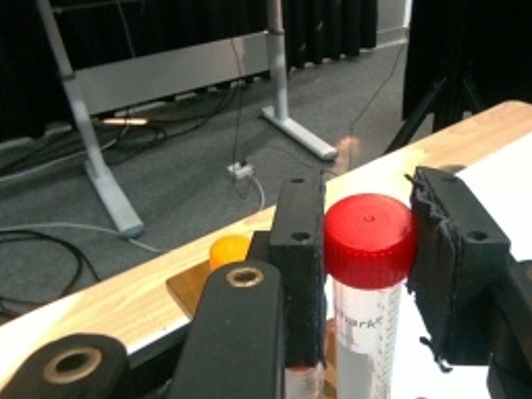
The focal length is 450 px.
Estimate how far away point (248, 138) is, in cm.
185.3
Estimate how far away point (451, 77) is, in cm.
154.1
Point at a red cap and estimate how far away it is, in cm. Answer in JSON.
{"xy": [370, 237], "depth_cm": 8.6}
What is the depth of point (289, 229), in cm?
7.9
